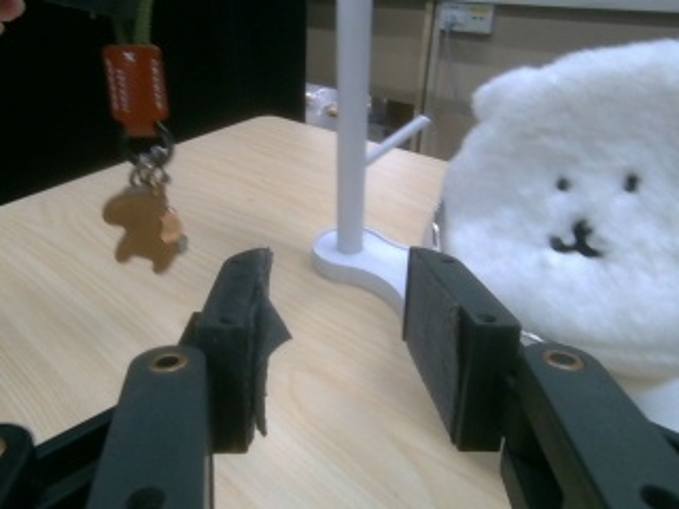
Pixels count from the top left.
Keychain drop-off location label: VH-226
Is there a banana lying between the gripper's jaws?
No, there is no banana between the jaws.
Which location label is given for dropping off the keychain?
VH-226
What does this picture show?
A dark two-jawed gripper faces a wooden table with a white stand and a fluffy white plush with a face, while a keychain with a tag and an animal-shaped charm hangs at the left.
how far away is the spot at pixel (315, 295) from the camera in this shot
About 32.4 centimeters.
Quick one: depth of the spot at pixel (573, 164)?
About 20.6 centimeters.
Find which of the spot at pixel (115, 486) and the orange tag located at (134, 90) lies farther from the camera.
The orange tag located at (134, 90).
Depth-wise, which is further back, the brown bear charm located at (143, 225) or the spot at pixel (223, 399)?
The brown bear charm located at (143, 225).
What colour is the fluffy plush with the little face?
The fluffy plush is white.
